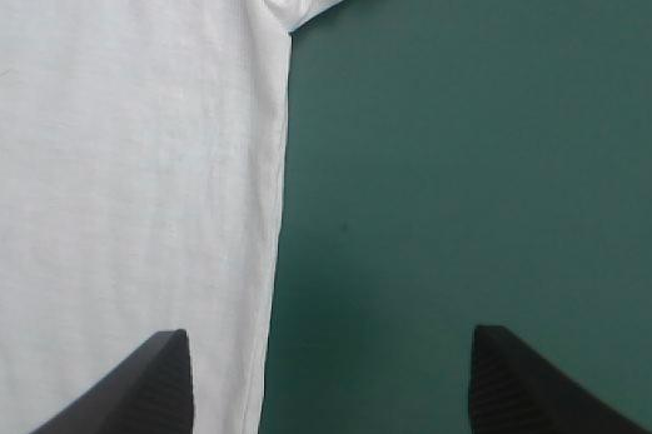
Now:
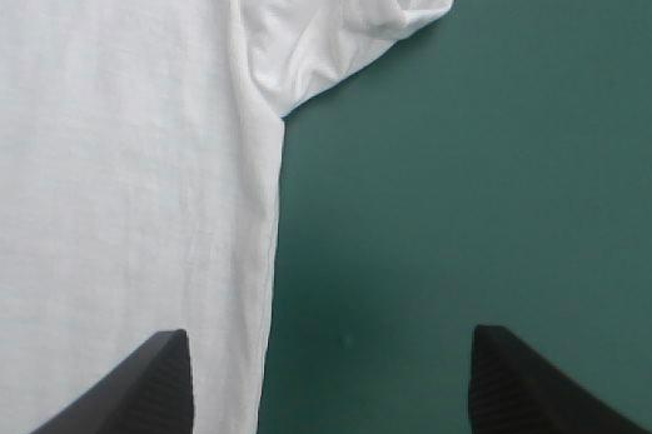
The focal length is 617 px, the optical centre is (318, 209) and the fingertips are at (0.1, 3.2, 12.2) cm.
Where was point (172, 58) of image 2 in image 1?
out of view
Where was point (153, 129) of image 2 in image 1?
[178, 47]
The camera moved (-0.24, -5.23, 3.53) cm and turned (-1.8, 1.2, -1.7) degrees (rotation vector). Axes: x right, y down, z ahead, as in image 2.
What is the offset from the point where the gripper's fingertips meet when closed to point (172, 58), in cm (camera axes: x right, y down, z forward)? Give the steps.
In image 1: out of view, so can't triangulate
Depth by eye: about 23.9 cm
Right of the camera = (x - centre x) * depth / focal length = (172 - 318) * 23.9 / 617 = -5.7 cm
Down from the camera = (y - centre y) * depth / focal length = (58 - 209) * 23.9 / 617 = -5.8 cm
From the fingertips = (right, down, depth) - fingertips = (-5.7, -5.8, 23.9) - (0.1, 3.2, 12.2) = (-5.8, -9.0, 11.7) cm
Between the fingers? no
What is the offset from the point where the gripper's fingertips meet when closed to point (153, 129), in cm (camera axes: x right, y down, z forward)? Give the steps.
In image 1: (178, 47)
Lens distortion: small
Corrected for the turn = (178, 47) rotated by (1.8, -1.2, 1.7) degrees = (168, 21)
Parallax in y = 21 - 129 = -108 px
Pixels from centre = 21 - 209 = -188 px
Depth = (focal length * move down - pixels from centre * move ahead) / parallax = (617 * (-5.23) - (-188) * 3.53) / (-108) = (-3226.91 - (-663.64)) / (-108) = -2563.27 / (-108) = 23.7 cm
Right of the camera = (x - centre x) * depth / focal length = (153 - 318) * 23.7 / 617 = -6.3 cm
Down from the camera = (y - centre y) * depth / focal length = (129 - 209) * 23.7 / 617 = -3.1 cm
From the fingertips = (right, down, depth) - fingertips = (-6.3, -3.1, 23.7) - (0.1, 3.2, 12.2) = (-6.4, -6.3, 11.5) cm
Between the fingers? no
